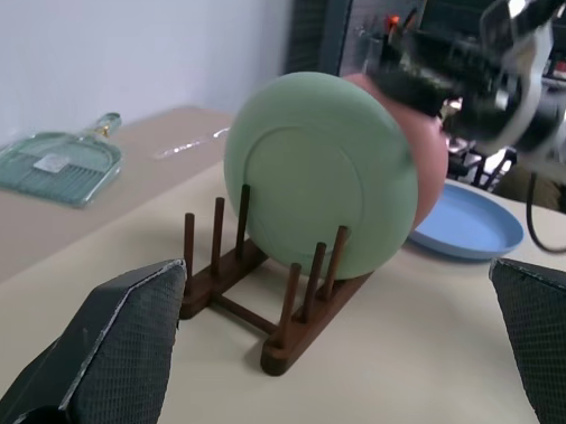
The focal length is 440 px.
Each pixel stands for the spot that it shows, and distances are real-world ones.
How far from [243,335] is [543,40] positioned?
319mm

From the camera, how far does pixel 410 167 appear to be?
1.099 ft

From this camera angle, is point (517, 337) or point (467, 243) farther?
point (467, 243)

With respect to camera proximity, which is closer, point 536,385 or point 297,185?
point 536,385

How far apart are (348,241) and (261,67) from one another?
851 millimetres

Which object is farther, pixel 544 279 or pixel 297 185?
pixel 297 185

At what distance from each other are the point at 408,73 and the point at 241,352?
24.7 cm

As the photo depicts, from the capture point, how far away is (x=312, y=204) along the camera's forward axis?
373 mm

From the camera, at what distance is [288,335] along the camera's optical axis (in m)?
0.34

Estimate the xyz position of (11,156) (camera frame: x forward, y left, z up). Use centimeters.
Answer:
(55.7, 33.4, 6.9)

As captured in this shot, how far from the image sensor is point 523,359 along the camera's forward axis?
85 mm

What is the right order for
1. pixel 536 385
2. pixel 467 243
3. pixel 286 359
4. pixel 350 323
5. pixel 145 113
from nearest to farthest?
pixel 536 385 → pixel 286 359 → pixel 350 323 → pixel 467 243 → pixel 145 113

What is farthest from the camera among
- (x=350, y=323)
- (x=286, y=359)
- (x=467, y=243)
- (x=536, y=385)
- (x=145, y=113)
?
(x=145, y=113)

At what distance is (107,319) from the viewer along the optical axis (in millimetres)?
69

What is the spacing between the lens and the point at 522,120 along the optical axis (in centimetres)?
31.7

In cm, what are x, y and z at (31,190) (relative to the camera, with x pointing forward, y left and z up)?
(51.5, 28.7, 2.4)

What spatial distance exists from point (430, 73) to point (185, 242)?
219mm

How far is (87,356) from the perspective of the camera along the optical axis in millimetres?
62

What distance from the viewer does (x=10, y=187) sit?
0.52 meters

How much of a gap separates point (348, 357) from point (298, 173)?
0.16 meters

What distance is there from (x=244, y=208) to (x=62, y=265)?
7.00 inches

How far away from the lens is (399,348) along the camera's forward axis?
1.226ft

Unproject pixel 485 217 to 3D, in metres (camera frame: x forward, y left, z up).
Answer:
(0.627, -0.293, -0.008)
